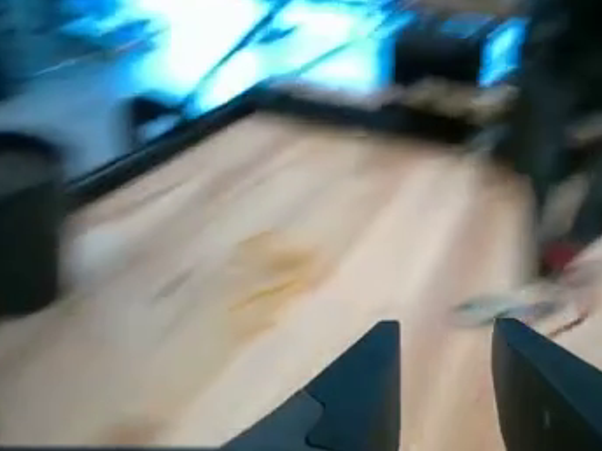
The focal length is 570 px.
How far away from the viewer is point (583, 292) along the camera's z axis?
428 millimetres

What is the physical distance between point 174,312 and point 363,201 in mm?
228

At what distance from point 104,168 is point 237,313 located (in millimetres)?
256

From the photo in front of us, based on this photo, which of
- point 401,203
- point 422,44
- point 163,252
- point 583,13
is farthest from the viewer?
point 401,203

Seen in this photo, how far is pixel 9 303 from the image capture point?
15.94 inches

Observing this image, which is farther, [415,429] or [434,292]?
[434,292]

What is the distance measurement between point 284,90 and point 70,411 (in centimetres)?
55.4

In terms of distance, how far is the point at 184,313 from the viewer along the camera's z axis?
418mm

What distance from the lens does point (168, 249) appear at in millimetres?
492

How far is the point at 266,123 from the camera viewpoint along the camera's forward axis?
75.5 cm

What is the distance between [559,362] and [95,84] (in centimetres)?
350.0

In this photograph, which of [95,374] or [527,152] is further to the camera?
[95,374]

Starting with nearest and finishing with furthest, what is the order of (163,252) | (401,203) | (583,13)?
(583,13) < (163,252) < (401,203)

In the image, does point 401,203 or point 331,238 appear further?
point 401,203

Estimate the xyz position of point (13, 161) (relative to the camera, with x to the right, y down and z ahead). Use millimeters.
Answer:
(-196, -44, 432)

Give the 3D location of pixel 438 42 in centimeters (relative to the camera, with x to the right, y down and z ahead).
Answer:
(6.0, -7.9, 24.2)

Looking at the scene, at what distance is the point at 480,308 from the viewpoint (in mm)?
414

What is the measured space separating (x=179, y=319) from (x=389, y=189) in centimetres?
27.2

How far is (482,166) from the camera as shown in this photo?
25.67 inches

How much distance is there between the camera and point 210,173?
0.620 m

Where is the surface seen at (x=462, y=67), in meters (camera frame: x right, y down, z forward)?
(0.070, -0.069, 0.240)

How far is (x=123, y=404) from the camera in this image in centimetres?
34.5

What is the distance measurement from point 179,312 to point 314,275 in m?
0.105
